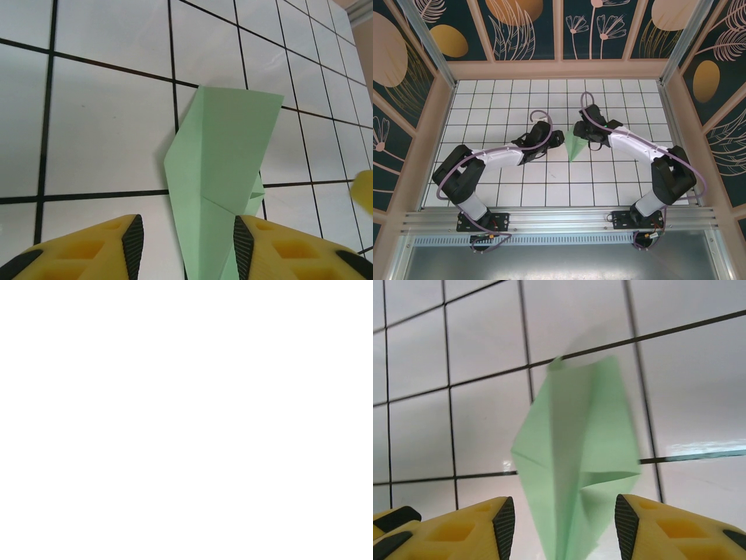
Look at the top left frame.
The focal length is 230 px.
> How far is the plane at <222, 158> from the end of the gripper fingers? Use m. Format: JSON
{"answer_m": 0.117}
